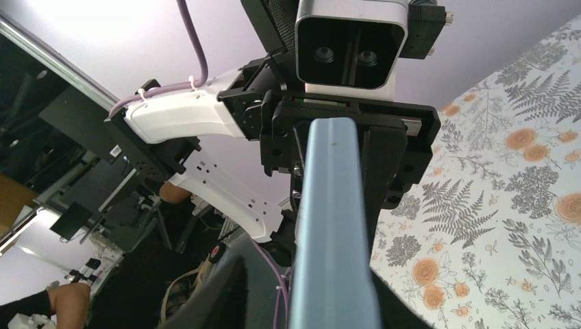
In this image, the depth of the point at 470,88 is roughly 67 centimetres.
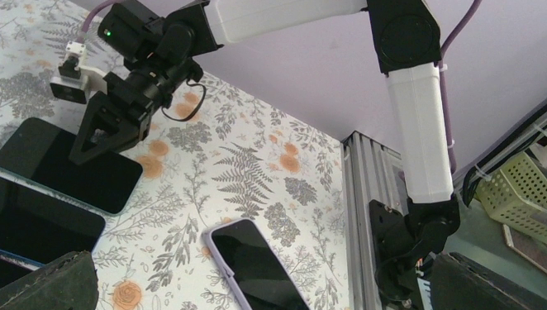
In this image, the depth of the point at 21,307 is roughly 7 centimetres.
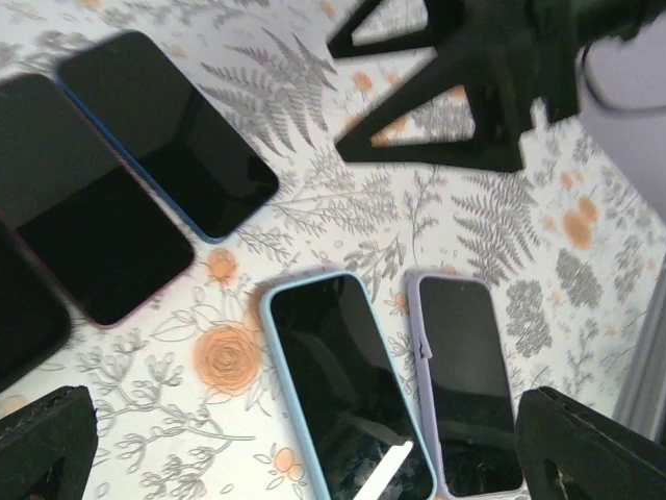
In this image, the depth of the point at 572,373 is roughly 40 centimetres.
